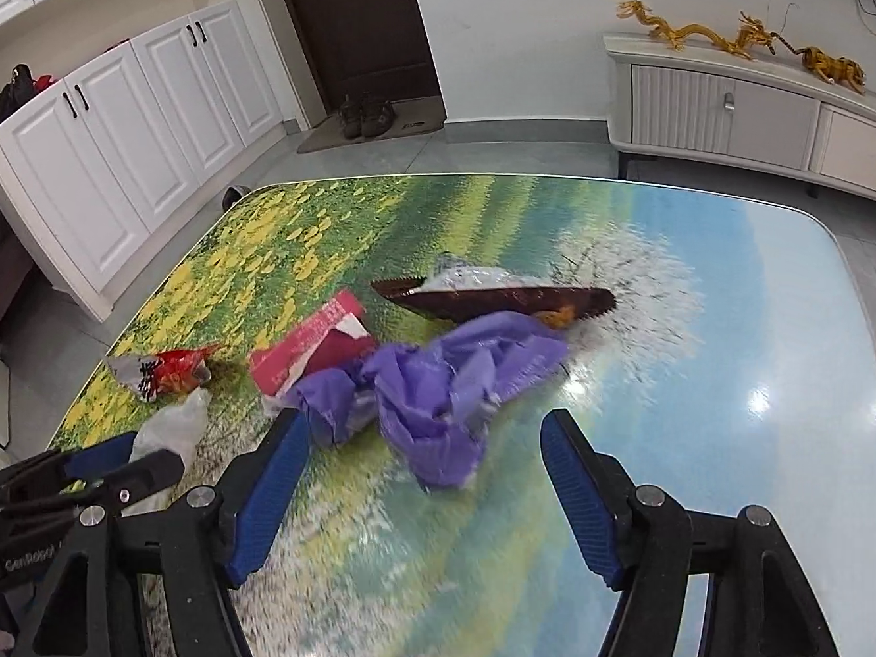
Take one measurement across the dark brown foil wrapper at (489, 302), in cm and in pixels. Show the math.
True size ≈ 11.2 cm
Edges: (383, 296), (611, 310)
Size in pixels = sqrt((611 - 383)^2 + (310 - 296)^2) = 228 px
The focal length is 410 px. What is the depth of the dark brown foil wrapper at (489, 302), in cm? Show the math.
Depth = focal length * true size / size in pixels = 410 * 11.2 / 228 = 20.1 cm
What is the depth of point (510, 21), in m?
1.04
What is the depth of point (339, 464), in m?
0.18
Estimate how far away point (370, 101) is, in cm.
170.7
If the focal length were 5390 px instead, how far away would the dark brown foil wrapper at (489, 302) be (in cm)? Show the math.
Depth = focal length * true size / size in pixels = 5390 * 11.2 / 228 = 264.8 cm
